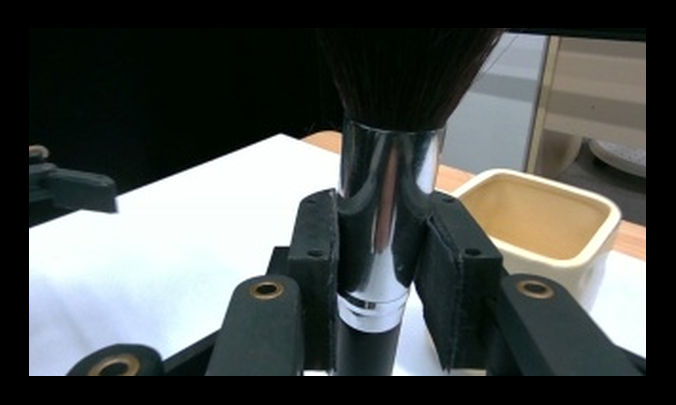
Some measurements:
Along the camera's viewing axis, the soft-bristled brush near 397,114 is 0.07 meters out.
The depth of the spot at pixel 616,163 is 1.67 meters.
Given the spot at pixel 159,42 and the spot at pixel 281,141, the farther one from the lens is the spot at pixel 159,42.
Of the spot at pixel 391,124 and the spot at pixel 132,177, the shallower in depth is the spot at pixel 391,124.
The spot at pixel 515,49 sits 1.32 meters from the camera.
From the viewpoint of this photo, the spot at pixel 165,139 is 1.39 meters away.
